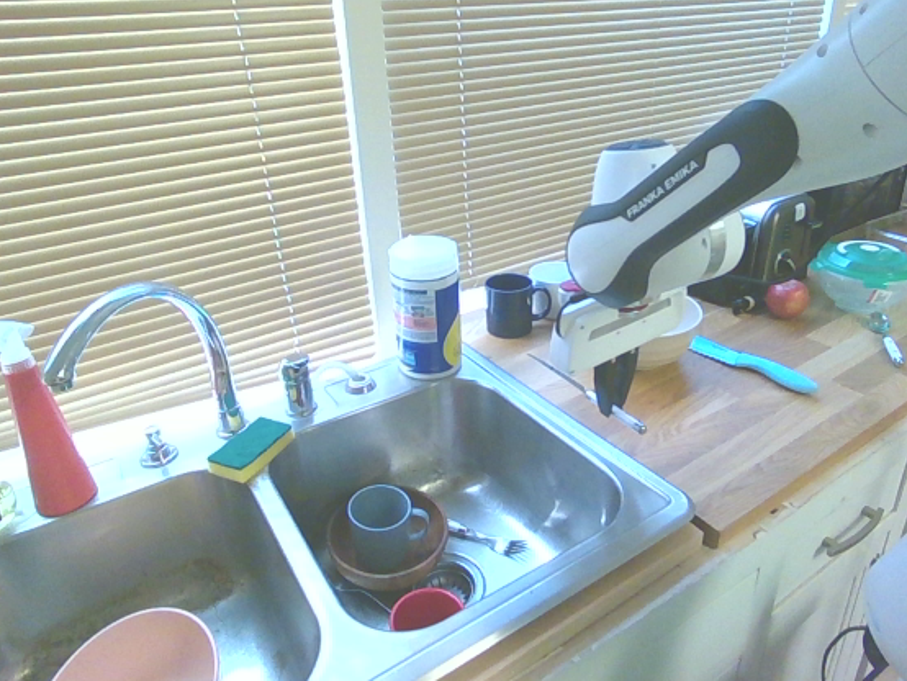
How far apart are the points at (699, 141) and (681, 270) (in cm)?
15.3
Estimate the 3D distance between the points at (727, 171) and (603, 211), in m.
0.13
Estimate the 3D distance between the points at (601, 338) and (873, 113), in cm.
39.2
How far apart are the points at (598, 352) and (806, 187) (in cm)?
33.7
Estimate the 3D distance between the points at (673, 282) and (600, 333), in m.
0.15
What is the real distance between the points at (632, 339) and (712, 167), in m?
0.34
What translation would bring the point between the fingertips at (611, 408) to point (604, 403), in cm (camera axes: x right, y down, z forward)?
-1.2, -0.9, -1.3
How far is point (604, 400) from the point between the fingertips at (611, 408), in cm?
2.5
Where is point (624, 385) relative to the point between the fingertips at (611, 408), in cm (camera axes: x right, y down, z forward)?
1.1, -3.3, -2.2
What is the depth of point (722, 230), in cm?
61.7
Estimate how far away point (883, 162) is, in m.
0.44
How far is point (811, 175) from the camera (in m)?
0.46
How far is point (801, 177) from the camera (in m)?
0.46
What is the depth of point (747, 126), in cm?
45.9
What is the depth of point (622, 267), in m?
0.58
